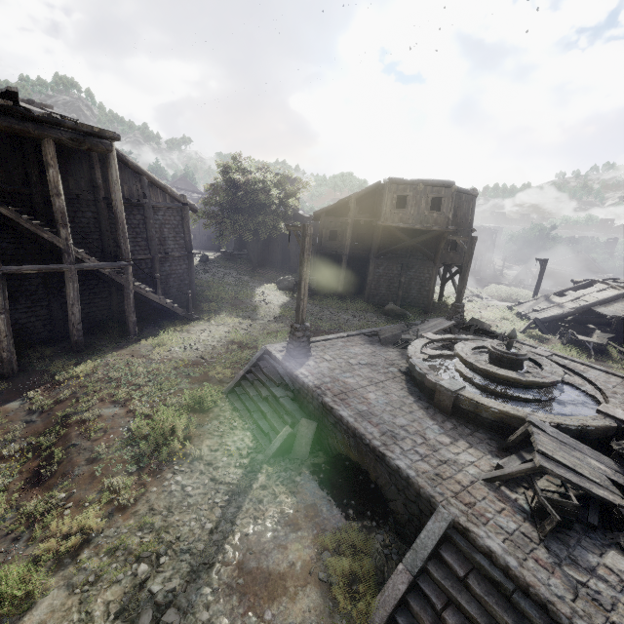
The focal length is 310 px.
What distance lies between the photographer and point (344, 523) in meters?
7.09

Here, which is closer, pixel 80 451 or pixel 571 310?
pixel 80 451

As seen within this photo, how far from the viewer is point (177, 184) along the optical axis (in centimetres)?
6250

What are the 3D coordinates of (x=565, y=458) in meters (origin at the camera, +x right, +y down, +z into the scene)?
(5.21, 3.01, 6.40)

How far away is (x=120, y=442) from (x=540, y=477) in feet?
35.1

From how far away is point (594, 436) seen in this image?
7.63m

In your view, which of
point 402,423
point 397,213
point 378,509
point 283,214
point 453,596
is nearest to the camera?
point 453,596

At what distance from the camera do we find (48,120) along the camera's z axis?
11383 mm

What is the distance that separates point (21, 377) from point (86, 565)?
9.56 meters

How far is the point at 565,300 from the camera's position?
955 inches

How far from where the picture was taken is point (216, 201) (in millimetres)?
30078

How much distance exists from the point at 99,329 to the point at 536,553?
1869cm

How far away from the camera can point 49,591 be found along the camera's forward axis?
17.7 feet

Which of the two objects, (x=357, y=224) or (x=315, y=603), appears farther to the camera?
(x=357, y=224)

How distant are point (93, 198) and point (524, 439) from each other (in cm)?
1955

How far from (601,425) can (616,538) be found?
3.04m

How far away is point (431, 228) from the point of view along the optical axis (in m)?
22.0

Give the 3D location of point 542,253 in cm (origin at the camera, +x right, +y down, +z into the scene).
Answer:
(5003, -1259, 6769)

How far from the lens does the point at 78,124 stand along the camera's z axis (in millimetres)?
11945

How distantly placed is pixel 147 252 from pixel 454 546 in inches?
737

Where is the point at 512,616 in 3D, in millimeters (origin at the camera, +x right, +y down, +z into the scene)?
(2973, 4520, 4629)

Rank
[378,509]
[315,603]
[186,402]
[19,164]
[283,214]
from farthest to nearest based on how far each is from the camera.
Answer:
1. [283,214]
2. [19,164]
3. [186,402]
4. [378,509]
5. [315,603]

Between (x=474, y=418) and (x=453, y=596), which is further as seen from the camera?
(x=474, y=418)
